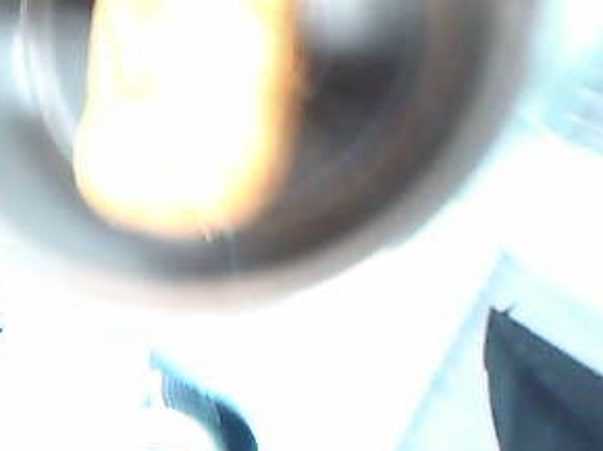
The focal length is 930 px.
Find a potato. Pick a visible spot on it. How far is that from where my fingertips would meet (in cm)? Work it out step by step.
Where the fingertips would meet: at (229, 348), depth ≈ 12.3 cm
Potato: at (190, 25), depth ≈ 20.1 cm
Ahead = object depth − fingertip depth = 20.1 − 12.3 = 7.8 cm
Right of the fingertips ≈ -0.8 cm
Down from the fingertips ≈ -5.1 cm
Straight-line distance = √(ahead² + right² + down²) = √(7.8² + (-0.8)² + (-5.1)²) = 9.4 cm
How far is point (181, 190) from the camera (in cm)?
21.1
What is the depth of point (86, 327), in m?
0.288
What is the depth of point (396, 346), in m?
0.276
